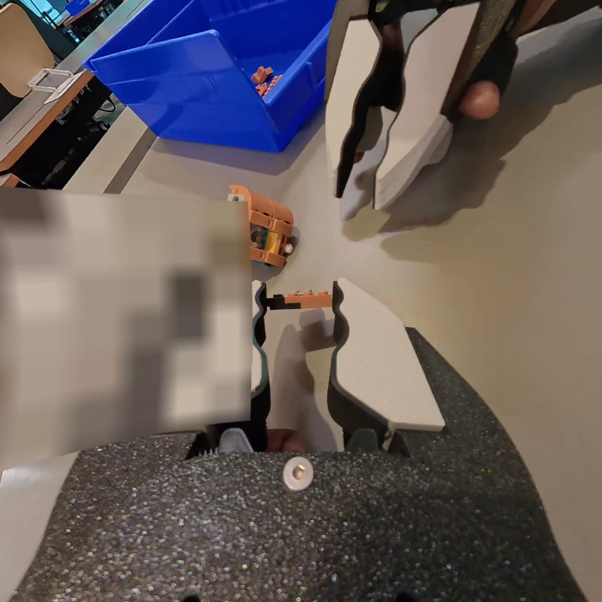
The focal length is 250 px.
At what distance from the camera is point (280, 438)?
11.0 centimetres

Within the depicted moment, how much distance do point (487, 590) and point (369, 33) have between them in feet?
0.716

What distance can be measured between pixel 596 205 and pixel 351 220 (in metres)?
0.137

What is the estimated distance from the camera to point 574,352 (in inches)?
4.62

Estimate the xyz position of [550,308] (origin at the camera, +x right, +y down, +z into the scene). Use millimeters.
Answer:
(126, 4, 128)

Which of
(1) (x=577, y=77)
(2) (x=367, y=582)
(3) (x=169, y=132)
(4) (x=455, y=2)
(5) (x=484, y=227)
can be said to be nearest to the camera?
(2) (x=367, y=582)

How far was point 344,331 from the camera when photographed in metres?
0.095

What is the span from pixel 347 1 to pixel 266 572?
0.791ft

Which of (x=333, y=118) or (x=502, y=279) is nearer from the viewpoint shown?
(x=502, y=279)

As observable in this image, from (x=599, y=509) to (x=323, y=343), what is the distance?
0.423 feet

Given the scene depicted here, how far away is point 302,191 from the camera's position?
0.757 feet

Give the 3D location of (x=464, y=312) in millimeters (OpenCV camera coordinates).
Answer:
(91, 7, 141)

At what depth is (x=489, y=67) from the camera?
122mm

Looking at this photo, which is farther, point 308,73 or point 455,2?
point 308,73

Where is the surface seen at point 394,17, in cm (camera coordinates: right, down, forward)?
(5.2, -15.7, 14.0)

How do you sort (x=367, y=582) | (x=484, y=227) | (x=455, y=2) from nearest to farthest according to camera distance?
(x=367, y=582), (x=455, y=2), (x=484, y=227)

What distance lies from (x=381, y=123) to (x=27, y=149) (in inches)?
73.71

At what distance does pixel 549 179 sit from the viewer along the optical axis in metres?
0.156

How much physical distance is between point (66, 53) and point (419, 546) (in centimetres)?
375.2

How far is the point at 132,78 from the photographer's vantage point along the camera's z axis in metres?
0.285

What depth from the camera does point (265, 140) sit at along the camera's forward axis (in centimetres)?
25.9

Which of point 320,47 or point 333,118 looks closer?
point 333,118

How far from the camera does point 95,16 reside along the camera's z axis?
368.0cm
